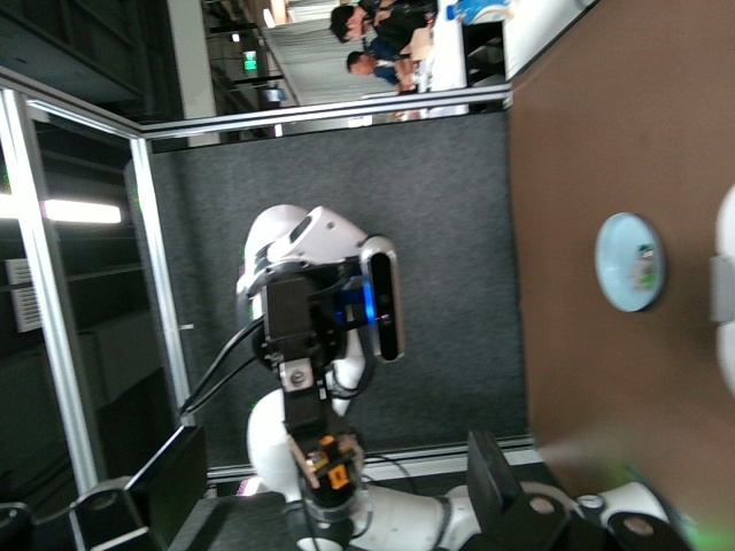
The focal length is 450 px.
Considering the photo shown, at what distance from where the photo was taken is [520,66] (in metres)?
1.26

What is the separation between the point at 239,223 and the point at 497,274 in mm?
893

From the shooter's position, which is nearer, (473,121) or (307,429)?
(307,429)

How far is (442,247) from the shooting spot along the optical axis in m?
1.51

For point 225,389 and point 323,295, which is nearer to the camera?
point 323,295

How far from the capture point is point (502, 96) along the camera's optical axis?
1396mm

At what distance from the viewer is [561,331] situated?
1197mm

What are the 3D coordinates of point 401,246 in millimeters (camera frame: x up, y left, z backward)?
(107, -106, -1515)

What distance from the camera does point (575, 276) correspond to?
107.7 centimetres

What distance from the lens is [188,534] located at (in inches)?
54.52

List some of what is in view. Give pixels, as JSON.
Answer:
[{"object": "metal-framed glass partition", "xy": [149, 287]}]

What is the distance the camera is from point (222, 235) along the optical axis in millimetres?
1502

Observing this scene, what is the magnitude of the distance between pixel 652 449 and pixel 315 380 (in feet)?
2.64

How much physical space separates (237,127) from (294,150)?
7.75 inches

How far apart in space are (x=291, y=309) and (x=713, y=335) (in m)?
0.66

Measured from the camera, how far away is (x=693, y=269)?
0.68m

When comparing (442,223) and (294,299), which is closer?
(294,299)

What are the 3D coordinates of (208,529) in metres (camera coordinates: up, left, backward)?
(-0.796, 0.510, -1.388)
